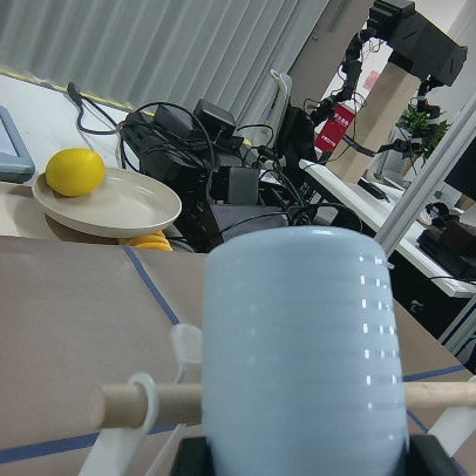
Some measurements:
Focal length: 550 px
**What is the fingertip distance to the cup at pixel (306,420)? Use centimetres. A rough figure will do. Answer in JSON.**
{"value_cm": 4}

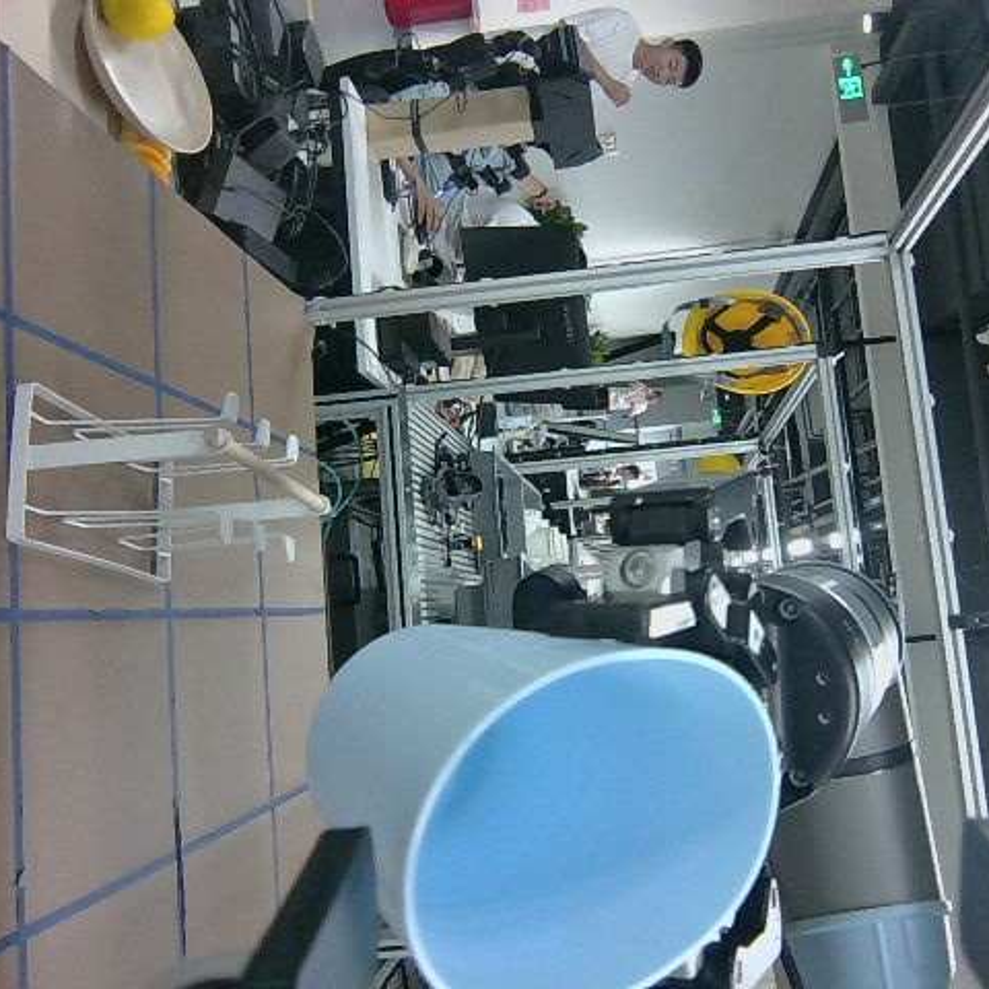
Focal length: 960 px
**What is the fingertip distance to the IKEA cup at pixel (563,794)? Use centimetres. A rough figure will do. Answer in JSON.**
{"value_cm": 11}

